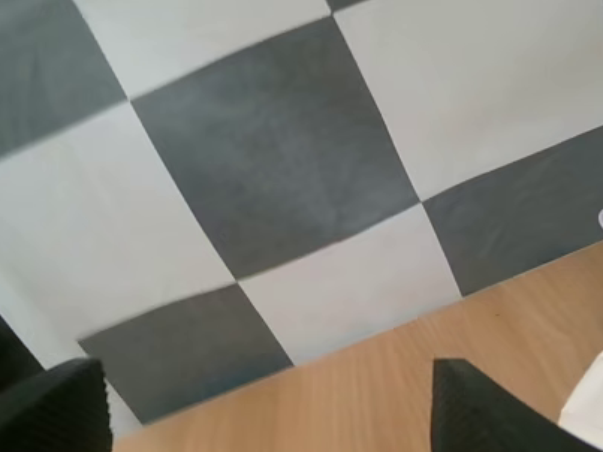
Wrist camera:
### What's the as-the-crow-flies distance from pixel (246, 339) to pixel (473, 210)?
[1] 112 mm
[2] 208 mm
2

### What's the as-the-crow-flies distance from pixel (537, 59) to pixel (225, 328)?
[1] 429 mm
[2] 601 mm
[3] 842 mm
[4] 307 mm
4

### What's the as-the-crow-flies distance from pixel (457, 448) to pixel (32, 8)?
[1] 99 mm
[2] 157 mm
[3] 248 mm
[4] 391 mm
4

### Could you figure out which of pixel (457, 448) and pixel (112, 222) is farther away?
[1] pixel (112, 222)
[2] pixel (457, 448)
1

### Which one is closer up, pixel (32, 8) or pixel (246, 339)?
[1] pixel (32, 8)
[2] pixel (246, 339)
1

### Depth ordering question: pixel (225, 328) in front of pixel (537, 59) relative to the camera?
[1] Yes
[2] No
2

